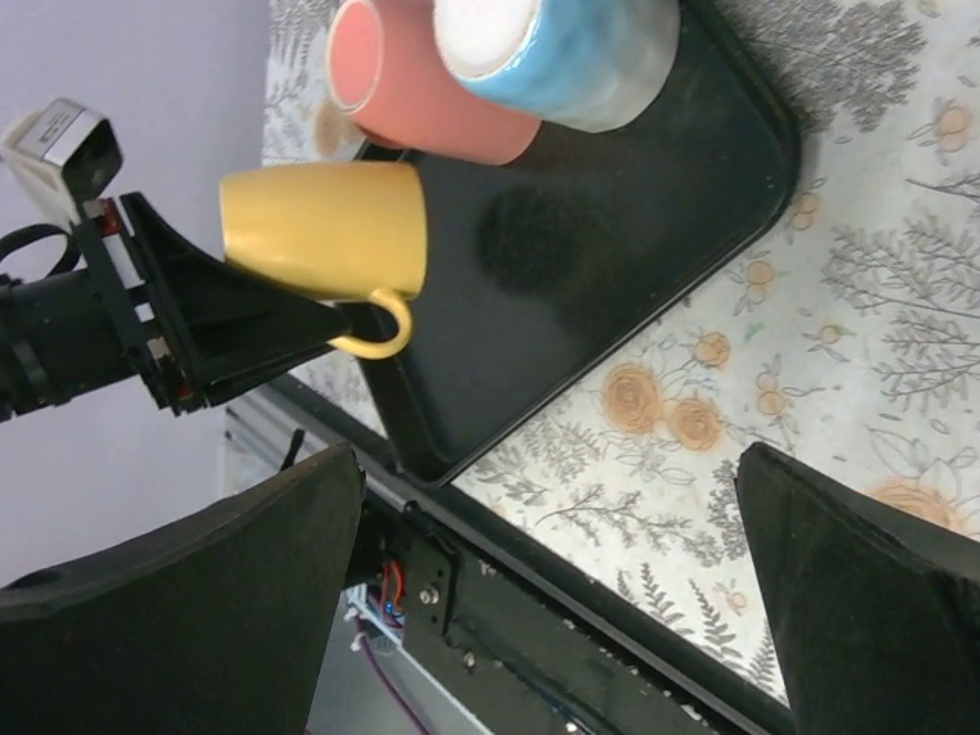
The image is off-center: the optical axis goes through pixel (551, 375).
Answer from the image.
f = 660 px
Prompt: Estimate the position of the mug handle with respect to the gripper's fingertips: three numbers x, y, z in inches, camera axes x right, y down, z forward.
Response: (-3.9, -1.2, 8.5)

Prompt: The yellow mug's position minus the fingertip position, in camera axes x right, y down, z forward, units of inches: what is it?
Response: (-4.6, -3.8, 7.4)

